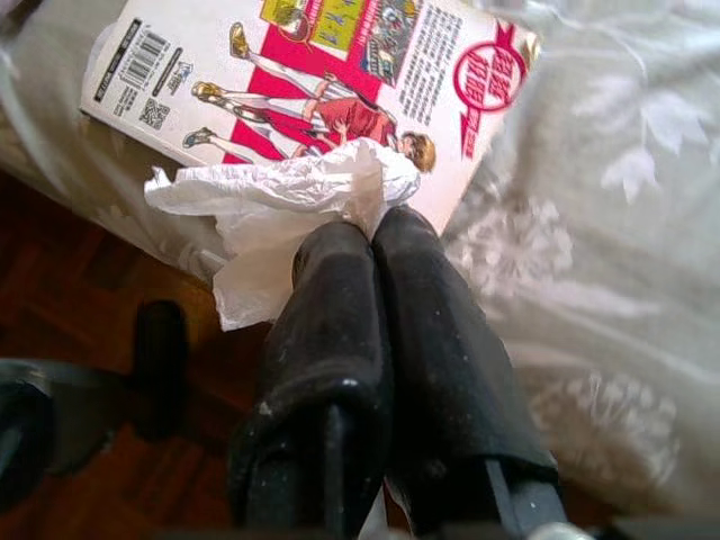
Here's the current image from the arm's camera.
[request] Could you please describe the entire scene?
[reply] Two dark gripper fingers extend from the bottom of the view and pinch a crumpled, thin white sheet. Beneath it, a book with colourful cartoon artwork and a barcode rests on light fabric with a floral pattern. A dark reddish-brown wooden floor and part of a black and grey object are visible at the lower left.
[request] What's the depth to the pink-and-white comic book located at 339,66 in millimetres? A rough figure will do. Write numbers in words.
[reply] Two hundred forty-one millimetres
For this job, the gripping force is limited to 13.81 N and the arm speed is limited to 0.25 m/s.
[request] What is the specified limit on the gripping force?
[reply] 13.81 N
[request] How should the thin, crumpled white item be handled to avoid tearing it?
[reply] With a gentle grip and slow movements.
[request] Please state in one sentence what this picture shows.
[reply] A black gripper holds a crumpled white tissue above an illustrated book lying on pale floral fabric.
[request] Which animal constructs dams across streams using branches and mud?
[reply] The beaver.
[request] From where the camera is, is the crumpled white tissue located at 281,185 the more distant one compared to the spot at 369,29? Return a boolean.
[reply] False
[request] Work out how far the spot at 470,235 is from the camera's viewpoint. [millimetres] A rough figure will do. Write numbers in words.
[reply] Two hundred forty-five millimetres
